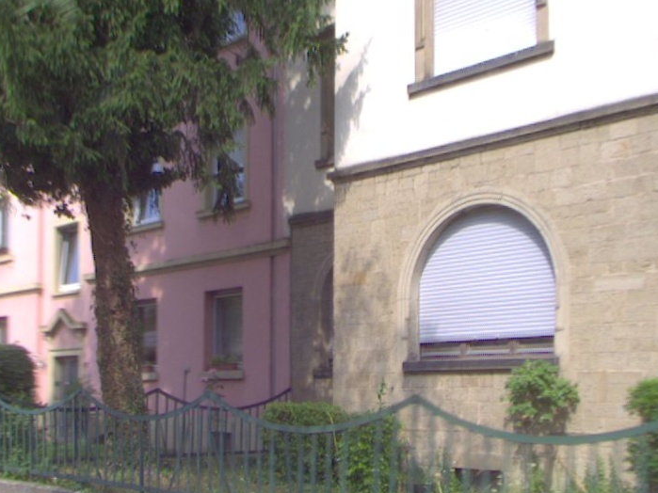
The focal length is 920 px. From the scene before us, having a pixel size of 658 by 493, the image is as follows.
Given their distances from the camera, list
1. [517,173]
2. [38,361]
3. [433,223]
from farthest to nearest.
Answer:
[38,361]
[433,223]
[517,173]

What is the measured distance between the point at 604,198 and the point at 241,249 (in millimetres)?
8747

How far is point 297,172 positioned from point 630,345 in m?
8.36

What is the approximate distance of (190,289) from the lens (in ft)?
63.1

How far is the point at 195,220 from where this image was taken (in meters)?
19.4

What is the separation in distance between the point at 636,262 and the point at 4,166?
7164mm

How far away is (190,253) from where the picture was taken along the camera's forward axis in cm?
1938

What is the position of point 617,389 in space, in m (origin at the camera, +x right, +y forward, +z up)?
(3.21, 10.42, -1.56)

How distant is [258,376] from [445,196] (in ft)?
21.8

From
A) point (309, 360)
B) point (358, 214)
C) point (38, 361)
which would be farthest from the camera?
point (38, 361)

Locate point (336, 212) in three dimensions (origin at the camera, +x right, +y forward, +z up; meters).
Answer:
(0.09, 13.77, 0.46)

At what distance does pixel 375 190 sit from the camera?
525 inches

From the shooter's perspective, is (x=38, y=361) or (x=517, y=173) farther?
(x=38, y=361)

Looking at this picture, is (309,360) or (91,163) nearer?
(91,163)

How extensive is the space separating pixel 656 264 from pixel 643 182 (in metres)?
0.89

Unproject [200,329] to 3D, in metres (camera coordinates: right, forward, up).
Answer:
(-2.64, 18.91, -1.65)

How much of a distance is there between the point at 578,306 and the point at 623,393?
112 cm

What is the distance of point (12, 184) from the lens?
1276 centimetres

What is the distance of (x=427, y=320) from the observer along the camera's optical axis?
12.7 metres

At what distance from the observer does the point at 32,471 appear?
11995 mm

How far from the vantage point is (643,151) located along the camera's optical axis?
10627mm

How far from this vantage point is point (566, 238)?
11.1m
